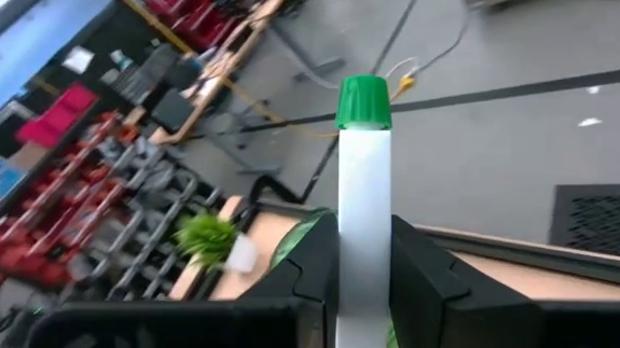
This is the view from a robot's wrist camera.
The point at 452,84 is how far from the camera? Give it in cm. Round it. 199cm
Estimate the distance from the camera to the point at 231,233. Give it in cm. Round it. 69cm
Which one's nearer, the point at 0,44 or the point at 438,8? the point at 438,8
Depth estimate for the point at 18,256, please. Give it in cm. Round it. 206cm
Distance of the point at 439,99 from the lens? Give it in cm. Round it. 198cm
